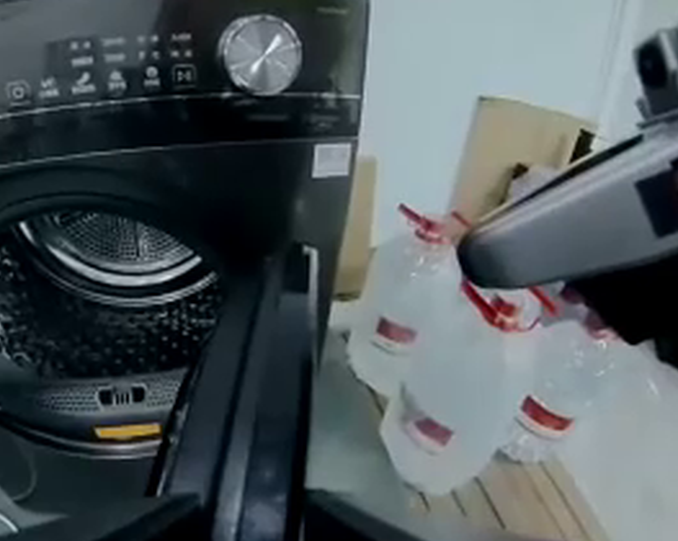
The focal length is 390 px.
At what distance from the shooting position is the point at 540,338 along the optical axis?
0.783m

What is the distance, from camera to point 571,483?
1.104 metres

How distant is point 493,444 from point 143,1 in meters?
0.968

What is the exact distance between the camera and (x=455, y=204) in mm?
1433

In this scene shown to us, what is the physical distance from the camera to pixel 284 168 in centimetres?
36.7

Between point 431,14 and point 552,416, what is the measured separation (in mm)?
1166

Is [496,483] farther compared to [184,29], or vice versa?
[496,483]

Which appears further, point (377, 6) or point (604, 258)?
point (377, 6)

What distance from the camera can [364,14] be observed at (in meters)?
0.329

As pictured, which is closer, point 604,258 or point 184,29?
point 604,258

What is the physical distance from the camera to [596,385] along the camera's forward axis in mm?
1021

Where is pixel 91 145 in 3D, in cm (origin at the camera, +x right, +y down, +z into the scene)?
(-20.3, -11.2, 27.9)

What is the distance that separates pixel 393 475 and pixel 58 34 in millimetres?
994

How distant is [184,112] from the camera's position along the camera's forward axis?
0.301 meters

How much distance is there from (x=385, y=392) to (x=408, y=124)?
0.815 meters

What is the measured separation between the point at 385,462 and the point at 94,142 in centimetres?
90.6

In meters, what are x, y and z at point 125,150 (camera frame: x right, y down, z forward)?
(-0.178, -0.108, 0.294)

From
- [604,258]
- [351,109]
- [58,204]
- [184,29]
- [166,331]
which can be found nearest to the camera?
[604,258]

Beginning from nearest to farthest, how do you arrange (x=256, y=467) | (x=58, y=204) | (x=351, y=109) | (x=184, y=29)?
(x=256, y=467)
(x=184, y=29)
(x=58, y=204)
(x=351, y=109)

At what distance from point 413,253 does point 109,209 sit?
2.637 ft

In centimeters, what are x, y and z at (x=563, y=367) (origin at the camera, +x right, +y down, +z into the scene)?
(60.7, 24.3, 99.4)

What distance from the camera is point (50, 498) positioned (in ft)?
1.756

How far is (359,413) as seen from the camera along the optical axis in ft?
3.297
